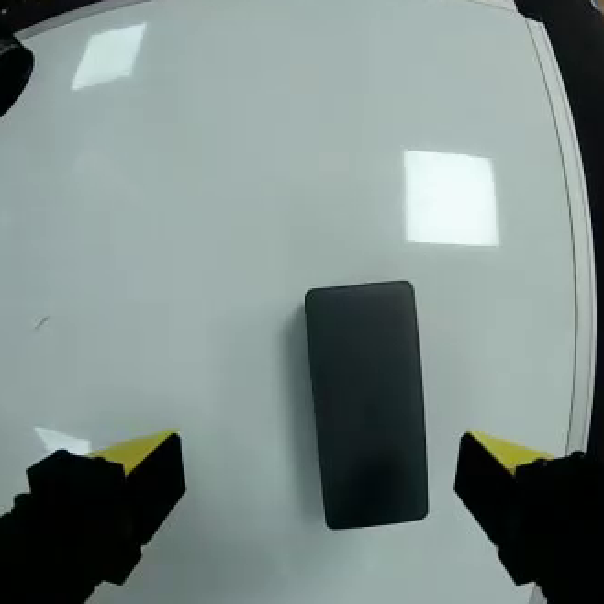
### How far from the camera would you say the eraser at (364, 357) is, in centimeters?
roughly 15.4 cm

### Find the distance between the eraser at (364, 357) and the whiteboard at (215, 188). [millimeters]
roughly 124 mm

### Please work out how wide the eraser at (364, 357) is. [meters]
roughly 0.046 m

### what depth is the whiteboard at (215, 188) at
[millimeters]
roughly 204 mm

